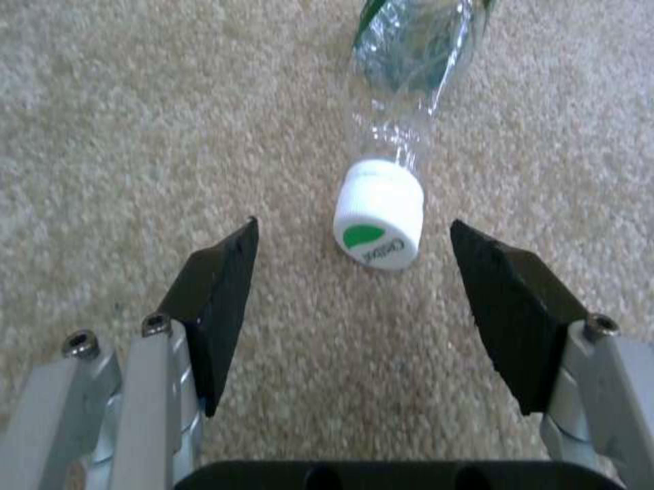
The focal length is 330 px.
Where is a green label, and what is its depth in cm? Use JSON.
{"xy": [360, 233], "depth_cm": 11.7}
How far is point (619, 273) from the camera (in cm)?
15.1
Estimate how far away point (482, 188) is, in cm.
16.4
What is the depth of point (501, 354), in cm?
9.9
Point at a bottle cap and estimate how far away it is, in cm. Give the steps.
Position in the image: (378, 218)
Endpoints: (336, 206), (422, 221)
Apparent size = √((422 - 336)² + (221 - 206)²) = 87 px
Physical size ≈ 3.0 cm
Distance = focal length · physical size / apparent size = 330 · 3.0 / 87 = 11.4 cm
